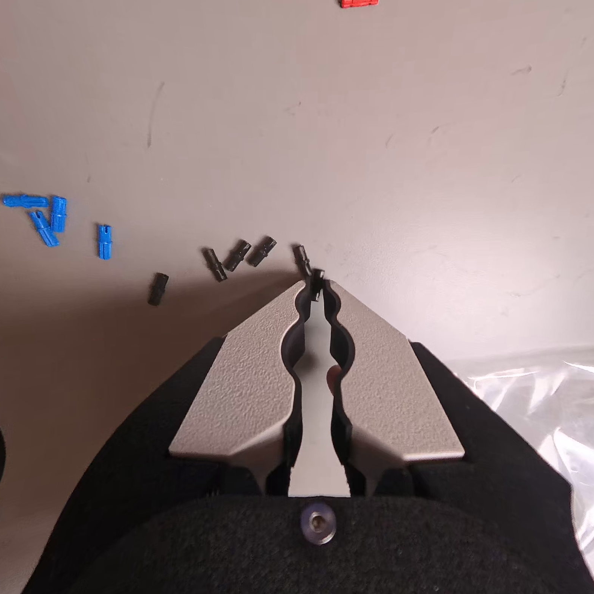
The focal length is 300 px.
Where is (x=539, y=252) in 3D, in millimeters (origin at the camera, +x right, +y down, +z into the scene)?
(126, -22, 148)

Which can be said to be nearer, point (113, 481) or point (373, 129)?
point (113, 481)

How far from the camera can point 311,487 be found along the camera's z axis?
0.18 metres

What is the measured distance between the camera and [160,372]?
16.7cm

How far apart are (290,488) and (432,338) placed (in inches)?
4.79

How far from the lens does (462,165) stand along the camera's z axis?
0.469ft

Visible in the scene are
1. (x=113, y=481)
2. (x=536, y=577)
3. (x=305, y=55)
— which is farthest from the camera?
(x=305, y=55)

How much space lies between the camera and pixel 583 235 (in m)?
0.15

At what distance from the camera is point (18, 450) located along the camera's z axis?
0.18 meters

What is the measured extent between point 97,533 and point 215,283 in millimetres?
115

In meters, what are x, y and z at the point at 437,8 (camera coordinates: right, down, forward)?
(0.062, -0.124, 0.133)

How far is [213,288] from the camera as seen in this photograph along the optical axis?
0.16m

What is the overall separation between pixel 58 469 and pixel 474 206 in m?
0.27

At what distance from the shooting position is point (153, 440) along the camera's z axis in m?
0.07

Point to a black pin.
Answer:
(316,284)

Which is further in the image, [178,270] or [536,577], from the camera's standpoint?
[178,270]

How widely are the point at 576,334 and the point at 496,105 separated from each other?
12.7 centimetres

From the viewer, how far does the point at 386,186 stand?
146mm

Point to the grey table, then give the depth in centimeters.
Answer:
(428,145), 14.2 centimeters
